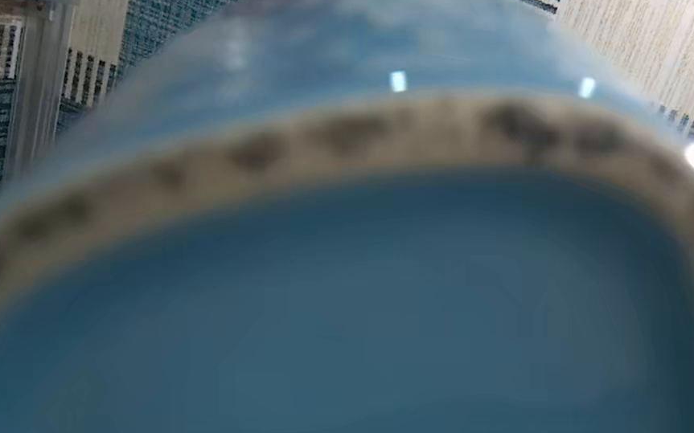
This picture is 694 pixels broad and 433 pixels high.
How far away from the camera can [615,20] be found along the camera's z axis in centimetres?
57.1

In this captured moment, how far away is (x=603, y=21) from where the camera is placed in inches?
22.62

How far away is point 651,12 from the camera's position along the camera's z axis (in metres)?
0.558

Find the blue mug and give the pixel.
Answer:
(342,414)

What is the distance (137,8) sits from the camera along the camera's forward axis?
731 millimetres

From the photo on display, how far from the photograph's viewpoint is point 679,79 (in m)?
0.565

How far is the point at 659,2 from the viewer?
0.554m
